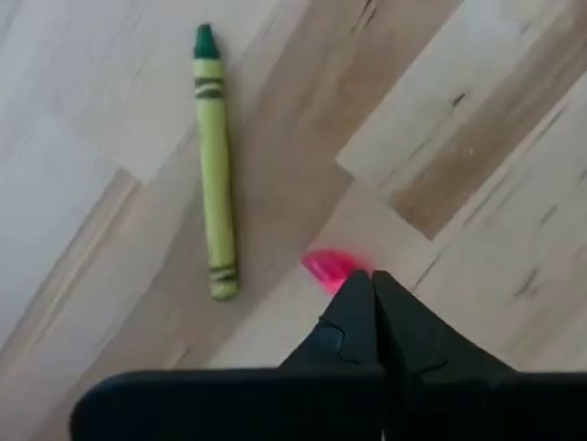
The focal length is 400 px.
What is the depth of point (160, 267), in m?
0.142
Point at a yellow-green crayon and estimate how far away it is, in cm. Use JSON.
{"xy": [208, 69], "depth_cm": 12.3}
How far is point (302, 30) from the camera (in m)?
0.123
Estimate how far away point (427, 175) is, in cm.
13.1
